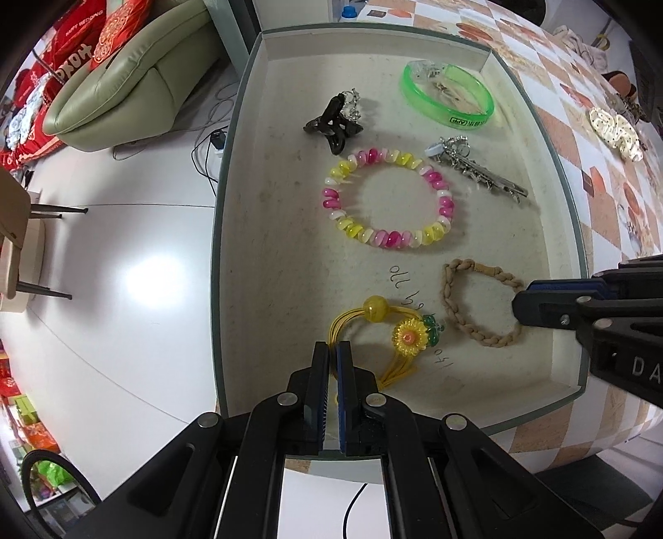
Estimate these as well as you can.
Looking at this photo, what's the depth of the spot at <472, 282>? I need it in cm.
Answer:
approximately 13.2 cm
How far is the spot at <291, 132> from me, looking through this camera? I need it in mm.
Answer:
approximately 147 mm
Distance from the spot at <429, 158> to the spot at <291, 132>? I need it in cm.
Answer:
approximately 9.2 cm
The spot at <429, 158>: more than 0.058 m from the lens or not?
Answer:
yes
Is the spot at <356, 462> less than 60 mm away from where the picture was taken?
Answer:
no
